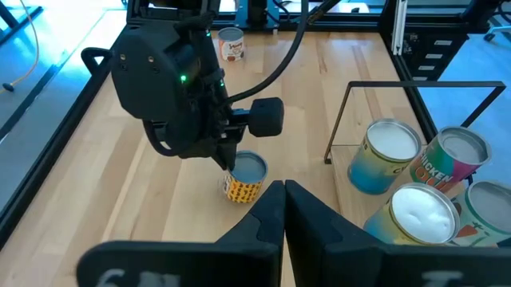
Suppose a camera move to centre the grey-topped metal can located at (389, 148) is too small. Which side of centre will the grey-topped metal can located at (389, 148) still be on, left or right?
right
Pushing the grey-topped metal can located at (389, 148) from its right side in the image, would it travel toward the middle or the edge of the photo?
the middle
